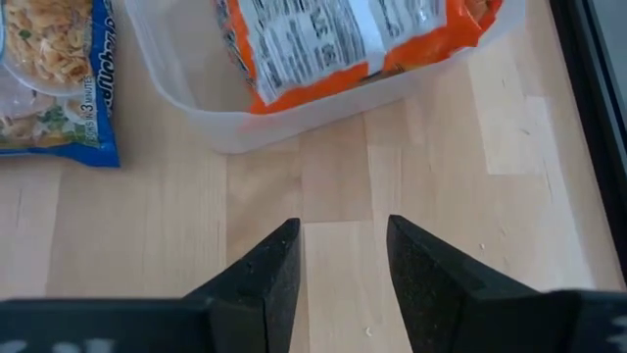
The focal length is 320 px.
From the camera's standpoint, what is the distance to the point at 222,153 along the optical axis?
19.9 cm

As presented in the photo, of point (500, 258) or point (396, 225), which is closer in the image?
point (396, 225)

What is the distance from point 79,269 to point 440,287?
186 millimetres

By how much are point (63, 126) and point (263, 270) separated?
0.16 metres

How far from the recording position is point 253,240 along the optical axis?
191 mm

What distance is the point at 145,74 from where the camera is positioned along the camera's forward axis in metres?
0.20

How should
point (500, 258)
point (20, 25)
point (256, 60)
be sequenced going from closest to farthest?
point (256, 60) → point (20, 25) → point (500, 258)

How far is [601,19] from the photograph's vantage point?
27.5 cm

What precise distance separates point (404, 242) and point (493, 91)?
0.22 m

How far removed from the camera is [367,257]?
0.20 metres

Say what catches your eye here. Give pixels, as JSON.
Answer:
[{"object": "clear bin", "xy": [293, 124]}]

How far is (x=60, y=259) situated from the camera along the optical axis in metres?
0.17

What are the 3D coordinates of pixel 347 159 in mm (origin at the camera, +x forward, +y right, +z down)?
(214, 23, -11)

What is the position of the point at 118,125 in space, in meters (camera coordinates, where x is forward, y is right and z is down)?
(0.191, -0.117, -0.031)

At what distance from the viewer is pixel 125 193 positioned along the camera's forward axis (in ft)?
0.60

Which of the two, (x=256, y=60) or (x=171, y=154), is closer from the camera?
(x=256, y=60)

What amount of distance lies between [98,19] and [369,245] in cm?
21.5

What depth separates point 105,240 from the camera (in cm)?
17.6
